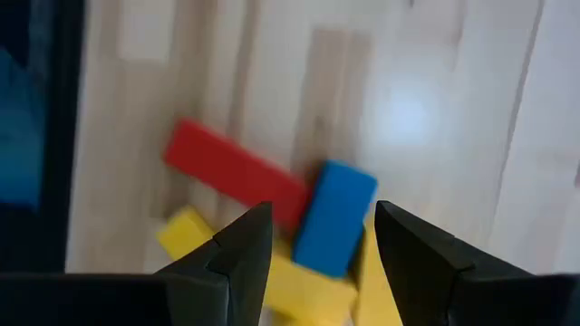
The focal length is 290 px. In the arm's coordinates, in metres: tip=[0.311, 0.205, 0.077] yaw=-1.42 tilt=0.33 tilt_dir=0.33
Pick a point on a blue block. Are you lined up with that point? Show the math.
Blue block: pixel (335, 217)
Going straight down, the gripper lands at: (321, 197)
Offset right in the picture: about 0.007 m
Offset up in the picture: about -0.011 m
Picture right, in the arm's axes = (cos(yaw), sin(yaw)) = (cos(-1.42), sin(-1.42)) = (0.150, -0.989)
Picture up, in the arm's axes = (-sin(yaw), cos(yaw)) = (0.989, 0.150)
Move = offset right * picture right + offset up * picture up = 0.007 * (0.150, -0.989) + (-0.011) * (0.989, 0.150) = (-0.010, -0.009) m
Target = tip + move = (0.311, 0.205) + (-0.010, -0.009) = (0.301, 0.196) m
Length of the move = sqrt((-0.010)^2 + (-0.009)^2) = 0.013 m
Lined up (within 0.02 m)? 0.013 < 0.02, so yes
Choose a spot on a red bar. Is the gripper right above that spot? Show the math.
Red bar: pixel (231, 172)
Going straight down, the gripper lands at: (321, 197)
Offset right in the picture: about -0.052 m
Offset up in the picture: about 0.012 m
Picture right, in the arm's axes = (cos(yaw), sin(yaw)) = (cos(-1.42), sin(-1.42)) = (0.150, -0.989)
Picture up, in the arm's axes = (-sin(yaw), cos(yaw)) = (0.989, 0.150)
Move = offset right * picture right + offset up * picture up = -0.052 * (0.150, -0.989) + 0.012 * (0.989, 0.150) = (0.004, 0.053) m
Target = tip + move = (0.311, 0.205) + (0.004, 0.053) = (0.315, 0.258) m
Length of the move = sqrt(0.004^2 + 0.053^2) = 0.053 m
Lined up (within 0.02 m)? 0.053 >= 0.02, so no
